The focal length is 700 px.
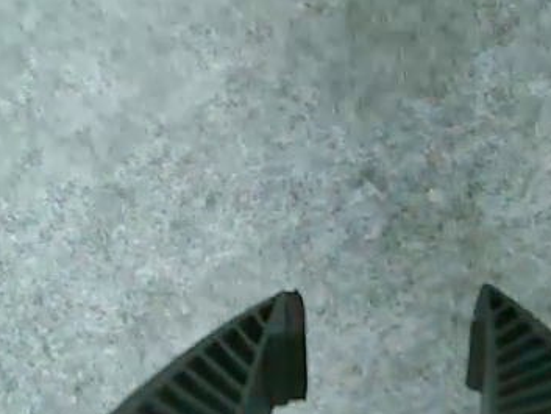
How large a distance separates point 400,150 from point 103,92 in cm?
10.6

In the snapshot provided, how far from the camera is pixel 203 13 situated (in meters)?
0.25

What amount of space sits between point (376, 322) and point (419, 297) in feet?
0.05

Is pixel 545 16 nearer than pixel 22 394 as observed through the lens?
Yes

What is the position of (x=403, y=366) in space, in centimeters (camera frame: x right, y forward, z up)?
(4.2, 22.8, -5.2)

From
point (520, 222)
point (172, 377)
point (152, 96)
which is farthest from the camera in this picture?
point (152, 96)

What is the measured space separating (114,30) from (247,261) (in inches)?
3.70

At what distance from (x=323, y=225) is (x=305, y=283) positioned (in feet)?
0.07

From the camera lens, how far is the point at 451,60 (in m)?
0.23

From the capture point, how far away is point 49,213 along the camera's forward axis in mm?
256

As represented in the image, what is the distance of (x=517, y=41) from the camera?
22.5cm

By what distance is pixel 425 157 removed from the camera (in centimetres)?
22.9

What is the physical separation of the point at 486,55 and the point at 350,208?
0.07m

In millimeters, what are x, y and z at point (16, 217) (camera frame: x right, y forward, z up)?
(-90, 258, -4)

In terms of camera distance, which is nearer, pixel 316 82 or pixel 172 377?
pixel 172 377

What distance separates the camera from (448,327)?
226 mm

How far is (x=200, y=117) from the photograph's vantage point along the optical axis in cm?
24.6

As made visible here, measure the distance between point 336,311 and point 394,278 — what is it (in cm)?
2.2

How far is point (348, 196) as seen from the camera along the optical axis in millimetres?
234

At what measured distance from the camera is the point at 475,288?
22.4 centimetres

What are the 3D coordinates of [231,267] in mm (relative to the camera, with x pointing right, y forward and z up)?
(-15, 242, -21)

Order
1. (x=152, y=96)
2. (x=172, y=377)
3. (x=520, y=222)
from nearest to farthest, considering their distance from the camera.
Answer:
(x=172, y=377) → (x=520, y=222) → (x=152, y=96)

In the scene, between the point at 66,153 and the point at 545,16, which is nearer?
the point at 545,16
